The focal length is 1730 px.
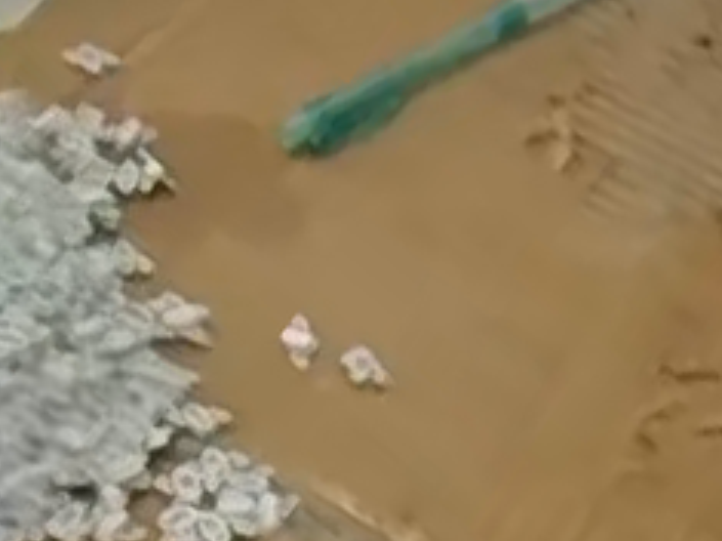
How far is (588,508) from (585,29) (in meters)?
0.158

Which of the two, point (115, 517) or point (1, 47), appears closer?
point (115, 517)

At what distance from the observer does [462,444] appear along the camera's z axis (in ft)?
1.367

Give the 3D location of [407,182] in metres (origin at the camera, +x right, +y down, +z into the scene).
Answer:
(0.012, -0.023, 0.462)

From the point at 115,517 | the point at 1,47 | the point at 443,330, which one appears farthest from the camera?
the point at 1,47

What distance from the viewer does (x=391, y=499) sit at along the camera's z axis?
0.407 m

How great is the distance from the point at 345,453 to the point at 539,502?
0.047m

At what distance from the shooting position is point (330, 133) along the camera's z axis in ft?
1.530

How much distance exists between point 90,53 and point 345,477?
5.90 inches

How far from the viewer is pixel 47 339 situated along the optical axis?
0.406m

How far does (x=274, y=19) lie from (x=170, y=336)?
0.114 m

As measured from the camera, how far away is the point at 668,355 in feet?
1.423

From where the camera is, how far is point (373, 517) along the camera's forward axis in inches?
15.87

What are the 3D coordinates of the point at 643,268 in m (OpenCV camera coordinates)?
(0.074, 0.000, 0.451)

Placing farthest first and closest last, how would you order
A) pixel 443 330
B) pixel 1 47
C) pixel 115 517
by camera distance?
pixel 1 47, pixel 443 330, pixel 115 517

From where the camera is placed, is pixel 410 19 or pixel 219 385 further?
pixel 410 19

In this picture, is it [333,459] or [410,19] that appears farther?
[410,19]

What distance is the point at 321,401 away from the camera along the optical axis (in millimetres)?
422

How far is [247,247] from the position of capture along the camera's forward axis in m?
0.447

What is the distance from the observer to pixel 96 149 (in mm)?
460

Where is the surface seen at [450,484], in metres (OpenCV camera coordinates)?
(0.021, 0.051, 0.410)

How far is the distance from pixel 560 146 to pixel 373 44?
0.210 feet

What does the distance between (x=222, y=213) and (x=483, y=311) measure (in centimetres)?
7.3
